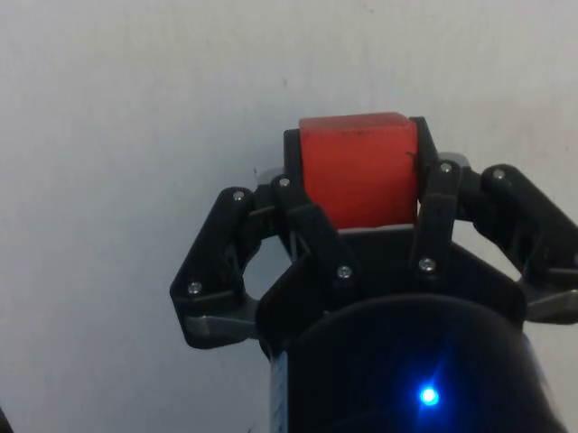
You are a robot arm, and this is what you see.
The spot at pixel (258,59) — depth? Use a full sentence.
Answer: The spot at pixel (258,59) is at a depth of 37.7 cm.
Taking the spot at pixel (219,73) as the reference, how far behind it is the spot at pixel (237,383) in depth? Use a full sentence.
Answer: Compared with the spot at pixel (219,73), the spot at pixel (237,383) is farther from the lens by 10.0 cm.
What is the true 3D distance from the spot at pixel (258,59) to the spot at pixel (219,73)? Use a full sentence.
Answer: The distance of the spot at pixel (258,59) from the spot at pixel (219,73) is about 2.9 cm.
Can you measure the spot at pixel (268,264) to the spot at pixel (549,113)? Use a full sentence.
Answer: The estimated distance from the spot at pixel (549,113) to the spot at pixel (268,264) is 22.9 cm.
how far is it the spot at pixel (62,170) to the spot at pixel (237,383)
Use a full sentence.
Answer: Taking depth into account, the spot at pixel (62,170) and the spot at pixel (237,383) are 22.9 cm apart.
